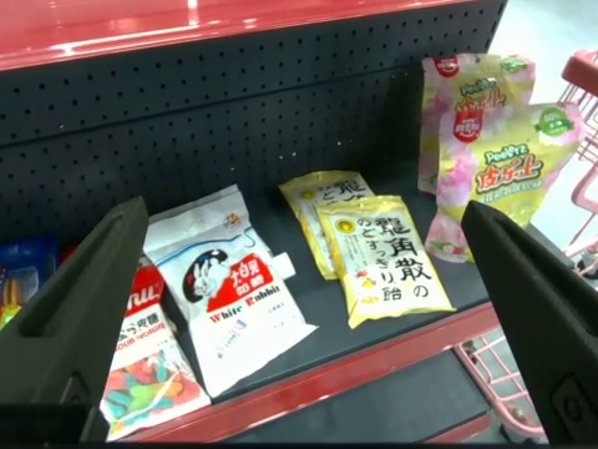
how far is it the surface at <75, 231> to the surface at <583, 313>
A: 22.8 inches
B: 48.8 inches
C: 224.6 inches
D: 104.7 inches

A

how far is it the surface at <517, 251> to the surface at <305, 105>
A: 19.3 inches
B: 11.5 inches

A

how far is it the surface at <140, 332> to the surface at <71, 353>
A: 3.5 inches
B: 1.7 inches
C: 14.9 inches
D: 7.2 inches

C

How much distance separates the camera from the surface at <140, 332>?
A: 8.2 inches
B: 16.6 inches

B

Depth estimate for the surface at <583, 313>, please.
A: 7.6 inches
B: 3.5 inches
C: 1.6 inches

B

What is the depth value of the surface at <45, 195>?
A: 47.9 inches
B: 19.3 inches
C: 30.4 inches

B

Depth of the surface at <305, 105> from the viewer?
A: 159.1 inches
B: 42.7 inches
C: 22.1 inches
D: 82.4 inches

C

How far from the camera would you say the surface at <517, 251> is?
A: 4.1 inches
B: 1.4 inches
C: 2.4 inches

A

